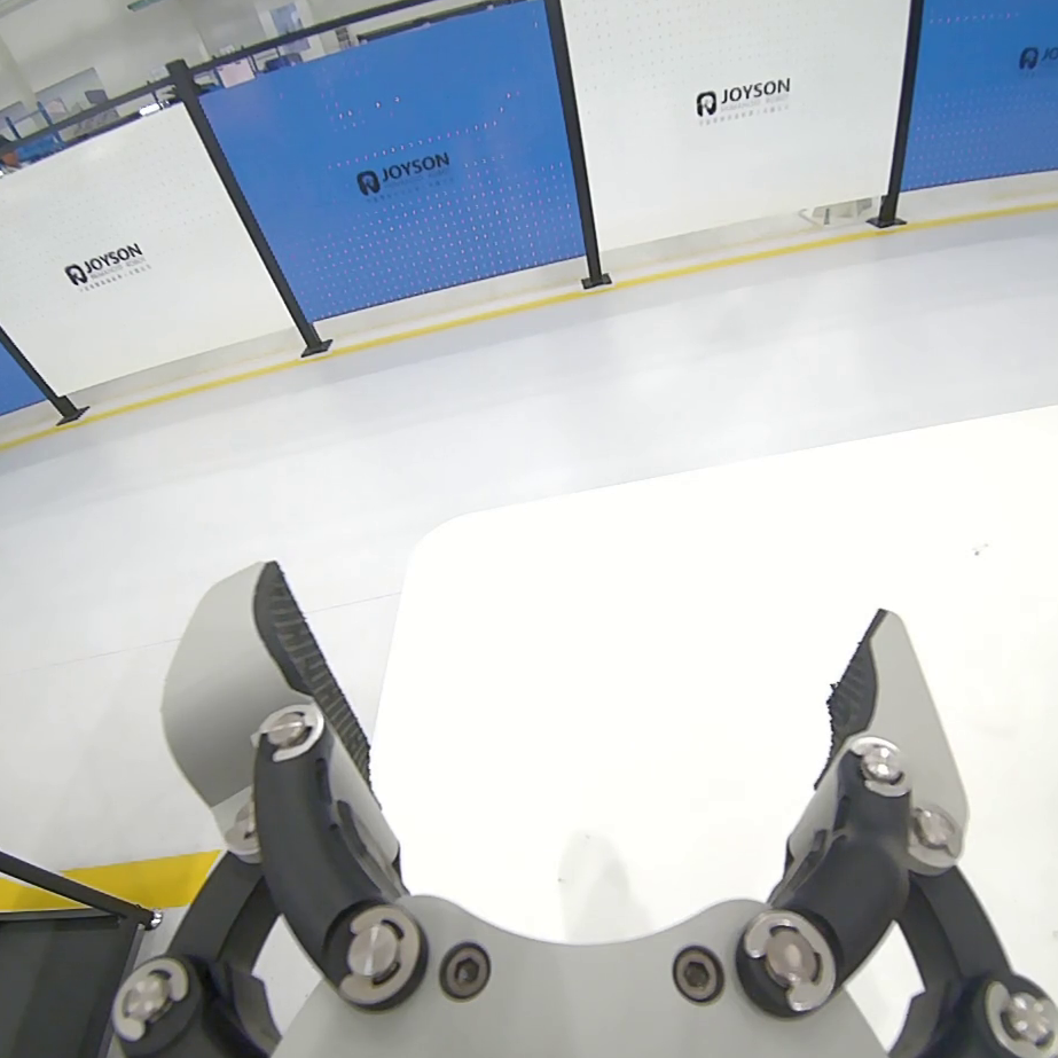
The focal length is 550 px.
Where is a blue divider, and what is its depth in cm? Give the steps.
Pixel: (397, 166)
Opposite edges: (249, 202), (563, 124)
Size in the image = √((563 - 249)² + (202 - 124)²) = 324 px
Physical size ≈ 135.4 cm
Distance from the camera = focal length · physical size / size in the image = 550 · 135.4 / 324 = 229.8 cm
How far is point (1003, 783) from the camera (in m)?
0.247
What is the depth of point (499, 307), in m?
2.681
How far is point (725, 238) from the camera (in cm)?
262.4
